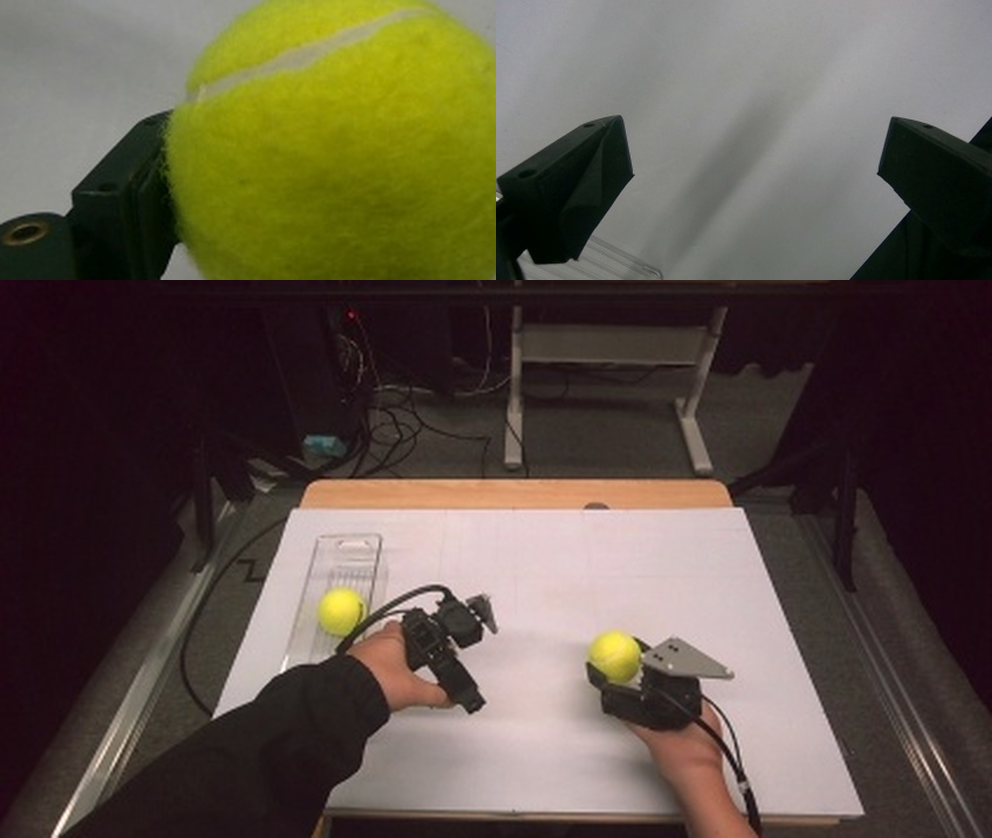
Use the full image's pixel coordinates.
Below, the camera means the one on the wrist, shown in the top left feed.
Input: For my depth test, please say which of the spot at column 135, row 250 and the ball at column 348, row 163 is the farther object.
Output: The spot at column 135, row 250.
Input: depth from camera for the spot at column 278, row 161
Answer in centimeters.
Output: 5.1 centimeters.
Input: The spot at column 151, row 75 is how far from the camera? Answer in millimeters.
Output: 225 millimeters.
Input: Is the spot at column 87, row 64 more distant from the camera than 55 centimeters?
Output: No.
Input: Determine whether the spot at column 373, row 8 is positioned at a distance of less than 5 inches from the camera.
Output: Yes.
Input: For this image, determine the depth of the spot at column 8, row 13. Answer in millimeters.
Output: 275 millimeters.
